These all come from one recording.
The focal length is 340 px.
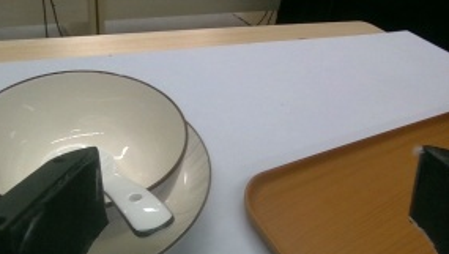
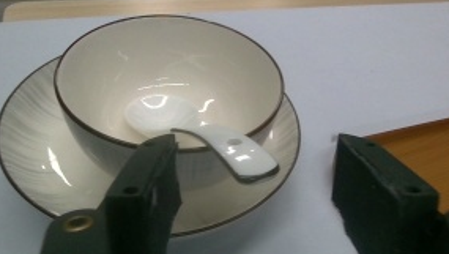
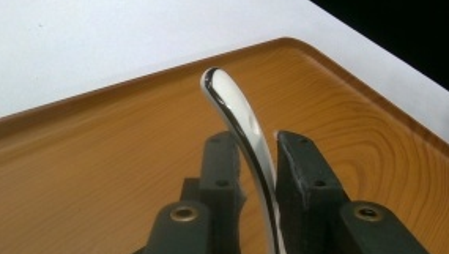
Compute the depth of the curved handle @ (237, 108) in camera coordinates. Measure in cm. I'd estimate 9 centimeters.
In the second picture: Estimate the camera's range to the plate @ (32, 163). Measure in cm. It's roughly 19 centimeters from the lens.
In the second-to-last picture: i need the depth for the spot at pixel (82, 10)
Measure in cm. Close to 41 centimeters.
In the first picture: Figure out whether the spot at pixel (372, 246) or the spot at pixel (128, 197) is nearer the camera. The spot at pixel (128, 197), I think.
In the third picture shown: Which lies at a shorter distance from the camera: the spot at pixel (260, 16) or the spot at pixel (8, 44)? The closer one is the spot at pixel (8, 44).
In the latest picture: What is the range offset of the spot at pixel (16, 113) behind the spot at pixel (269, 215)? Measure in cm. About 9 centimeters.
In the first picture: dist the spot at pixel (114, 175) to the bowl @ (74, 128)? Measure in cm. Roughly 6 centimeters in a straight line.
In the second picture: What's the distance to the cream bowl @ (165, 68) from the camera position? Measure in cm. It's about 21 centimeters away.
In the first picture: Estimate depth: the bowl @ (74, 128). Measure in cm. That's 22 centimeters.
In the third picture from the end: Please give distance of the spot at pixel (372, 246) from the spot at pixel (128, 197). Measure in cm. About 19 centimeters apart.
